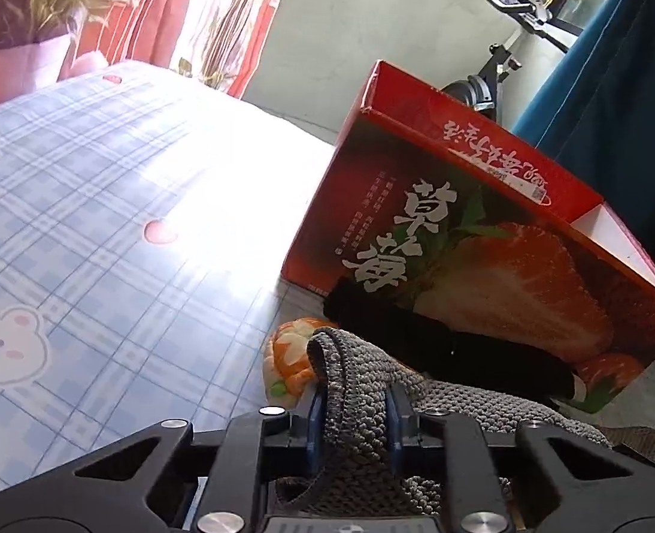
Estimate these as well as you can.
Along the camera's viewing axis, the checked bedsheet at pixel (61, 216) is 25.8 cm out.
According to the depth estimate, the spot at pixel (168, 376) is 21.2 cm from the camera.
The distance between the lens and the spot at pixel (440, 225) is 26.3 cm.
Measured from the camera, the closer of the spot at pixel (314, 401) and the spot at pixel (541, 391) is the spot at pixel (314, 401).
